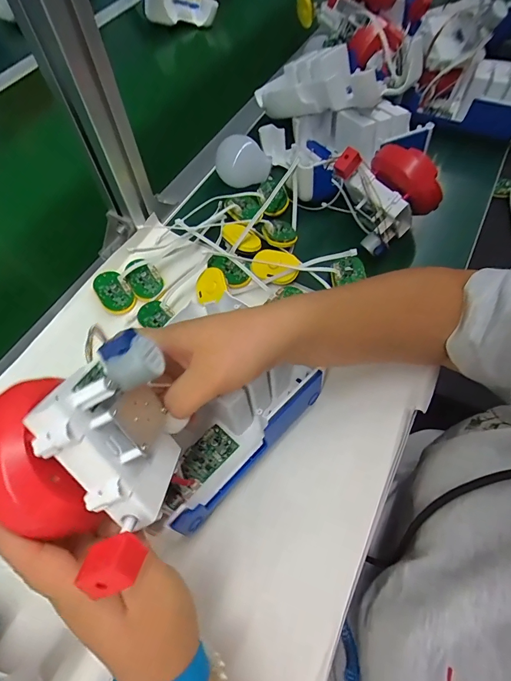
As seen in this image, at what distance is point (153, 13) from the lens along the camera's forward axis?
2.300ft

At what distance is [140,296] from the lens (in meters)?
0.399

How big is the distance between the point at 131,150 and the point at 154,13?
21.83 inches

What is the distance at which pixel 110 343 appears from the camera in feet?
0.595

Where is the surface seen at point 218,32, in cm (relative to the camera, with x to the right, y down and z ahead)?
(-8.4, -69.1, 81.6)

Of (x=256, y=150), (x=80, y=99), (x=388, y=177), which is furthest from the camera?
(x=256, y=150)

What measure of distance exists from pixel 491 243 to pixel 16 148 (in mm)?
949

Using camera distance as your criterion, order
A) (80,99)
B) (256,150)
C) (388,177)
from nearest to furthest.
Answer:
(80,99)
(388,177)
(256,150)

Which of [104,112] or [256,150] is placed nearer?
[104,112]

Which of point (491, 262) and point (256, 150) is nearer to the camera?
point (256, 150)

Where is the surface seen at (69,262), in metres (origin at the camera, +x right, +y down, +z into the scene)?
(-0.500, -0.209, 0.976)

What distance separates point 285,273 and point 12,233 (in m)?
0.825

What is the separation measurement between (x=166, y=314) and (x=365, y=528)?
28.4 cm

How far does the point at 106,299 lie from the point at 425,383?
336mm

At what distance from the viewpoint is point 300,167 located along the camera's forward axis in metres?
0.420

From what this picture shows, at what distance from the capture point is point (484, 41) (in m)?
0.481

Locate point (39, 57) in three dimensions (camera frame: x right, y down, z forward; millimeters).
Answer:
(-171, -224, 288)

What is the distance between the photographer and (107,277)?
1.327 feet

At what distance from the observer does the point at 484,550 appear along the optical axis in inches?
8.96

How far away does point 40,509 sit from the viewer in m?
0.175

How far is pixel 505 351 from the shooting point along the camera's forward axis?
0.262m

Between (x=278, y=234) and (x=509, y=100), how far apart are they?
1.196 feet

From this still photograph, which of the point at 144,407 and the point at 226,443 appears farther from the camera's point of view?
the point at 226,443
